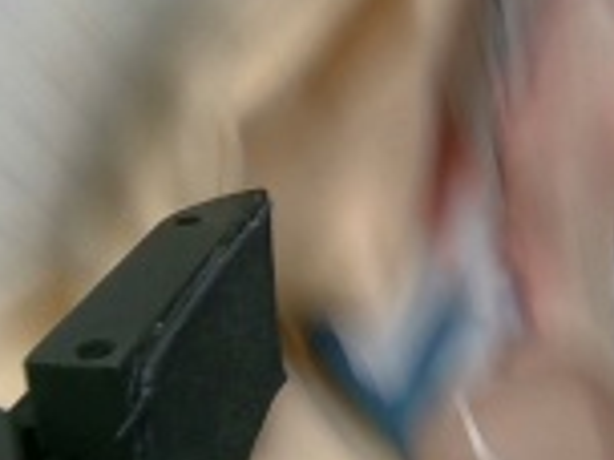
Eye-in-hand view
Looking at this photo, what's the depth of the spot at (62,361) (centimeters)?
Around 7.1 cm.
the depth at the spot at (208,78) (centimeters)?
Looks like 18.0 cm.
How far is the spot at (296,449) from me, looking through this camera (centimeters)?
Depth: 13.6 cm.
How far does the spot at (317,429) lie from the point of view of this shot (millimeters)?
Depth: 139 mm.
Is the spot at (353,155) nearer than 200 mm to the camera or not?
yes
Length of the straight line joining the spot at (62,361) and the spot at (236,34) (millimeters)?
They're about 125 mm apart.
